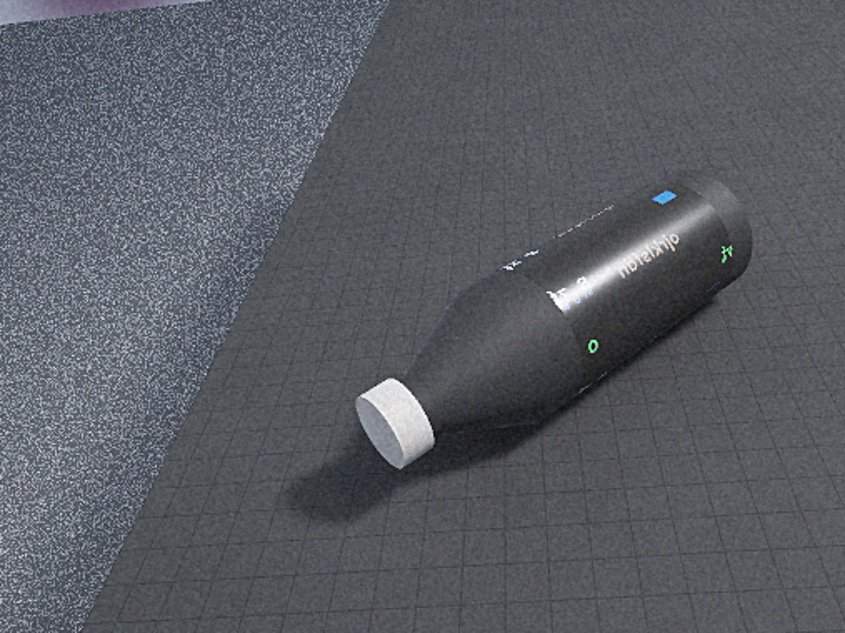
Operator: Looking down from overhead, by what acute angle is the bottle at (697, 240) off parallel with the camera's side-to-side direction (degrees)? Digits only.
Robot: 36
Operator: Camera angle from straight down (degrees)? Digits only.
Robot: 55
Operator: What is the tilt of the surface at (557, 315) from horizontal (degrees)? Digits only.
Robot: 42
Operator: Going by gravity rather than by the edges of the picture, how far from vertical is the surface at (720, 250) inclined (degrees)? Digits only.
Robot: 19
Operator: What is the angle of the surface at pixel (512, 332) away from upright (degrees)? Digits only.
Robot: 49
